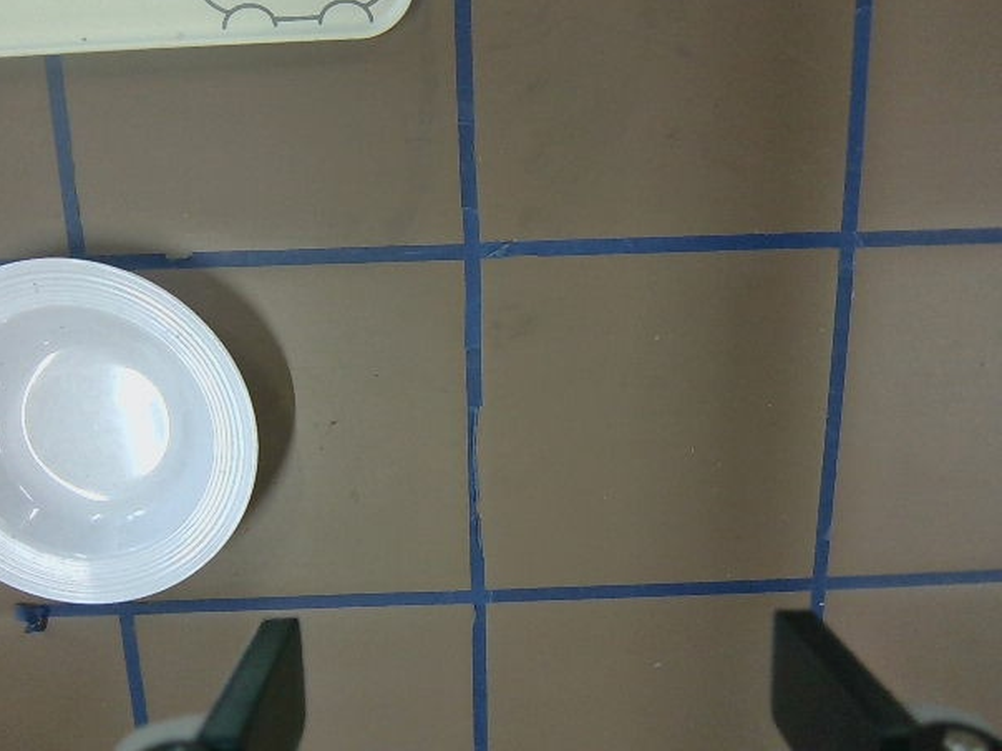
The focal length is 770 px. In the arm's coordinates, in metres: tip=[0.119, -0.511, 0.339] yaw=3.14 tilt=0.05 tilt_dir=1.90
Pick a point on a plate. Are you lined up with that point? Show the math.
Plate: pixel (100, 431)
Where the gripper would land: (486, 360)
Gap right in the image ≈ -0.250 m
Gap up in the image ≈ -0.039 m
Image right, in the arm's axes = (cos(yaw), sin(yaw)) = (cos(3.14), sin(3.14)) = (-1.000, 0.002)
Image up, in the arm's axes = (-sin(yaw), cos(yaw)) = (-0.002, -1.000)
Move = gap right × image right + gap up × image up = -0.250 × (-1.000, 0.002) + (-0.039) × (-0.002, -1.000) = (0.250, 0.038) m
New position = tip + move = (0.119, -0.511) + (0.250, 0.038) = (0.369, -0.473) m
Length of the move = √(0.250² + 0.038²) = 0.253 m
Lined up (within 0.02 m)? 0.253 ≥ 0.02, so no
